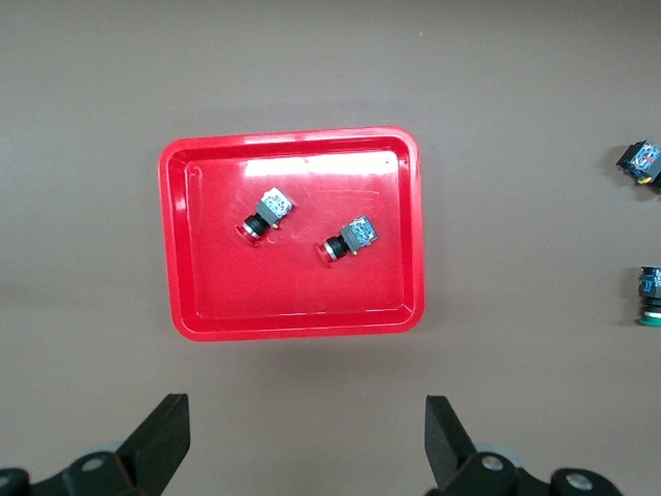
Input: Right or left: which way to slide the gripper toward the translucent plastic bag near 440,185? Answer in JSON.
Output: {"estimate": null}
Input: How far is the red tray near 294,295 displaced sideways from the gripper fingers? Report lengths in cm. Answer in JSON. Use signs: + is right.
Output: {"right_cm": -4.3}
